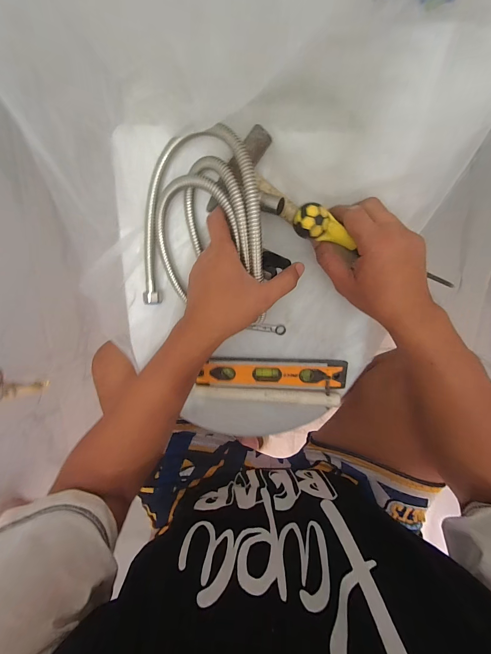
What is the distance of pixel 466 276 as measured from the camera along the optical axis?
57.8cm

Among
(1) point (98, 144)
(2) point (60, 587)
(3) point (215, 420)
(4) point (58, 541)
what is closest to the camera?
(2) point (60, 587)

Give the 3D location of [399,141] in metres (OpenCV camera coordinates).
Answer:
(0.131, -0.158, 0.234)

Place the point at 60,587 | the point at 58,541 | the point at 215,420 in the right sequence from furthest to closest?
the point at 215,420
the point at 58,541
the point at 60,587

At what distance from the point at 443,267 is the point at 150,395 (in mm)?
678

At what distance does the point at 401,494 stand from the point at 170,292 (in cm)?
41.7

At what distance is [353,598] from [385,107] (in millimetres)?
384

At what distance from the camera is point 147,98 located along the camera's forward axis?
27.0 centimetres

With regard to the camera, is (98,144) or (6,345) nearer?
(98,144)

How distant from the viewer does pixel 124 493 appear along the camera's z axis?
1.061ft

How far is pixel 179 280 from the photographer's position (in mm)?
366

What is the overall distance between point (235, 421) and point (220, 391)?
5.8 centimetres

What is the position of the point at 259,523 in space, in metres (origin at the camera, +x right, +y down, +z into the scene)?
(0.013, 0.194, 0.271)

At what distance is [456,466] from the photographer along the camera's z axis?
0.987 feet

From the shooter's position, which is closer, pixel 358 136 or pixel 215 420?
pixel 358 136

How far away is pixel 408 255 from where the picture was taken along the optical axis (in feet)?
0.879

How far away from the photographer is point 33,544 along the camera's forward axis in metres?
0.241

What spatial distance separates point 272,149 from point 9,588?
456 millimetres

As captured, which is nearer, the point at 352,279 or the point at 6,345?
the point at 352,279

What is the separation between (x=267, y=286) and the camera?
0.288 m

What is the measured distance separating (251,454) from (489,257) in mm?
591

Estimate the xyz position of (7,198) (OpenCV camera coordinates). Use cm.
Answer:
(-40.3, -21.8, 46.8)

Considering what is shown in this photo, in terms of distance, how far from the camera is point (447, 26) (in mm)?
178
